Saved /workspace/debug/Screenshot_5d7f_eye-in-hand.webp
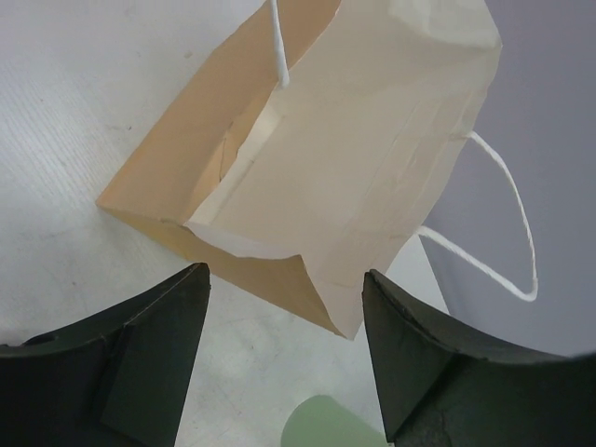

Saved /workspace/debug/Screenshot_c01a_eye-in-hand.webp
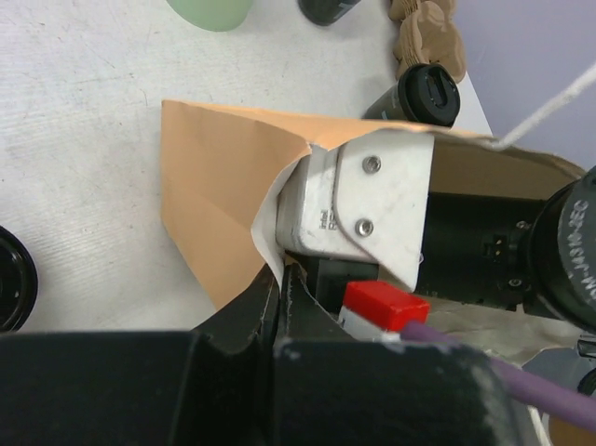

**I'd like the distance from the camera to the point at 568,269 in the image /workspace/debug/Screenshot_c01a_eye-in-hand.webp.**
4.1 inches

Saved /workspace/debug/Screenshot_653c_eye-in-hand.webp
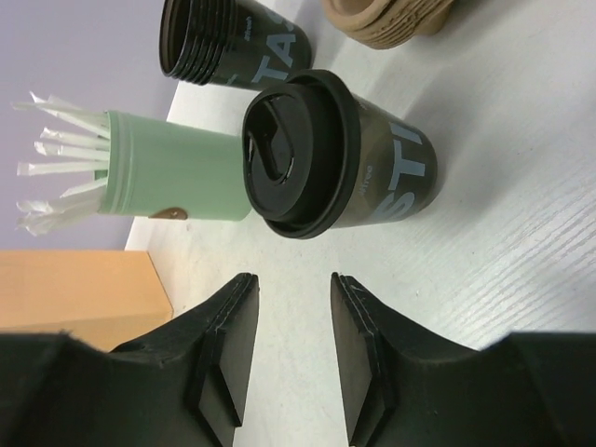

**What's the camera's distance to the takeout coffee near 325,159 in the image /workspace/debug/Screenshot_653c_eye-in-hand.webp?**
6.5 inches

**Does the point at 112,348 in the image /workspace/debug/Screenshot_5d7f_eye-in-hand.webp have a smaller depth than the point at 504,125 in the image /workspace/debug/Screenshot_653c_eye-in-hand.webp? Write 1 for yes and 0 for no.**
1

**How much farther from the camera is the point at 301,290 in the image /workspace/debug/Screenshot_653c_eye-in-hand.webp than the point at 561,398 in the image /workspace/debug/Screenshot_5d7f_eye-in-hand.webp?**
12.0 inches

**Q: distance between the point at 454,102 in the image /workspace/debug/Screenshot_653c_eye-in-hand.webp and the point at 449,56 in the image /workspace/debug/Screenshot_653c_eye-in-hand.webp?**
1.2 inches

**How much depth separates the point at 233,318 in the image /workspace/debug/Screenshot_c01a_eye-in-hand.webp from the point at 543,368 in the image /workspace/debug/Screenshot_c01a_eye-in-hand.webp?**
20.4 inches

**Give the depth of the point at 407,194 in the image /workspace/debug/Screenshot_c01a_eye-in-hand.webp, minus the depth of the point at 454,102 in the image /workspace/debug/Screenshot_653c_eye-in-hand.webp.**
-4.4 inches

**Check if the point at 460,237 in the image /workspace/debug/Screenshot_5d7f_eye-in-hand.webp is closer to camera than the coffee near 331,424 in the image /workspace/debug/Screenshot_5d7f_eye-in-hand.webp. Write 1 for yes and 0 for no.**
0

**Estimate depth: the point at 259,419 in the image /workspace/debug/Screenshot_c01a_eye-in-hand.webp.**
2.6 inches

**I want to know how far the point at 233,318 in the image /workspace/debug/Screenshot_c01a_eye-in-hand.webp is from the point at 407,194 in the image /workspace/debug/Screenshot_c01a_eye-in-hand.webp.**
2.7 inches

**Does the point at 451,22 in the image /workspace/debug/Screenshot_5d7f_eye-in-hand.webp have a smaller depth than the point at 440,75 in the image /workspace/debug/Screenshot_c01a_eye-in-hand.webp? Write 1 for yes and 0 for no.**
1

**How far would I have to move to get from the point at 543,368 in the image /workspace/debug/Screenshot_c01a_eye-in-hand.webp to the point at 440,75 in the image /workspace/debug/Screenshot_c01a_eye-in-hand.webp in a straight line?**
20.2 inches

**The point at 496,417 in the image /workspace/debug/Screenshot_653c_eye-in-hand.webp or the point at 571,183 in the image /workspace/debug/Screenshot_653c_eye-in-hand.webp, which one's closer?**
The point at 496,417 in the image /workspace/debug/Screenshot_653c_eye-in-hand.webp

